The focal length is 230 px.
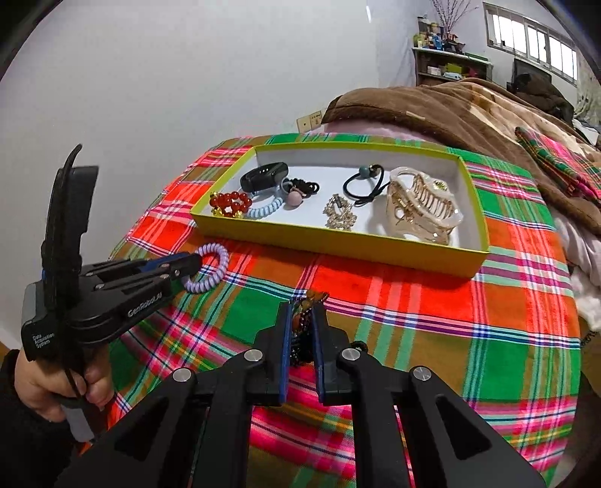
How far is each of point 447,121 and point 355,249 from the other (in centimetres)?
40.3

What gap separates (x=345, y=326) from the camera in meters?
0.15

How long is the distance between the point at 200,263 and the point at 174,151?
0.77 meters

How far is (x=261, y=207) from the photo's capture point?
25.1 centimetres

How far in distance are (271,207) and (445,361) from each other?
8.25 inches

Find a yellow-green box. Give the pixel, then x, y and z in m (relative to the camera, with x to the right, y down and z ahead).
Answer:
(338, 246), at (0.031, -0.004, 0.177)

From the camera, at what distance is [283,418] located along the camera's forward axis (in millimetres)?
116

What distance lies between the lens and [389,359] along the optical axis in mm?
128

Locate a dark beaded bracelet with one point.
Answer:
[306, 306]

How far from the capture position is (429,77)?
1413mm

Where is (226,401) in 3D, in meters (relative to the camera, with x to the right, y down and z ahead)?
(-0.021, 0.044, 0.055)

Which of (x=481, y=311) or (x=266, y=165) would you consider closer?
(x=481, y=311)

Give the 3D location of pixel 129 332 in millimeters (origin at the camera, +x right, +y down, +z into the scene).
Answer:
(-173, 83, 178)

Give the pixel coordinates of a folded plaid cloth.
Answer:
[556, 158]

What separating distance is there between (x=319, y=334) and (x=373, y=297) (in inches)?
3.16

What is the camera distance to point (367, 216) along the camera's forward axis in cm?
21.0

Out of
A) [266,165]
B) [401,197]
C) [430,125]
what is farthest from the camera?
[430,125]

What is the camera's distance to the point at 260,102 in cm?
87.1

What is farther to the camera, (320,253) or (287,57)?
(287,57)

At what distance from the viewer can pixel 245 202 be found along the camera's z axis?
0.786 ft

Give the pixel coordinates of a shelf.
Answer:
(447,64)
